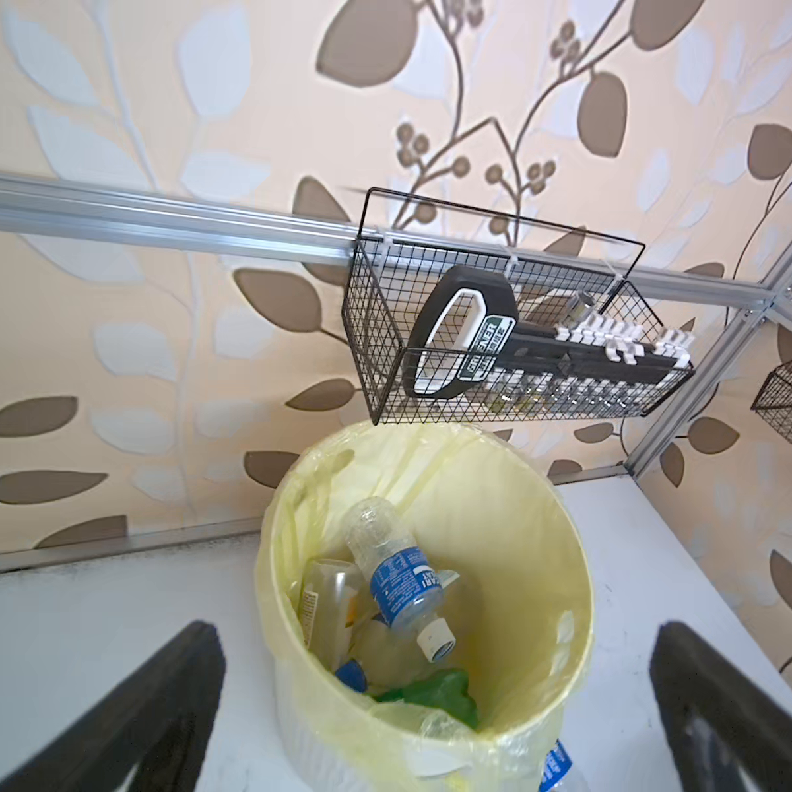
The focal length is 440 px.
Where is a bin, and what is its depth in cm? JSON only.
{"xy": [562, 548], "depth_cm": 40.3}
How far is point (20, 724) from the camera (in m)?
0.422
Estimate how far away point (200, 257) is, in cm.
41.2
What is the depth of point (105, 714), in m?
0.068
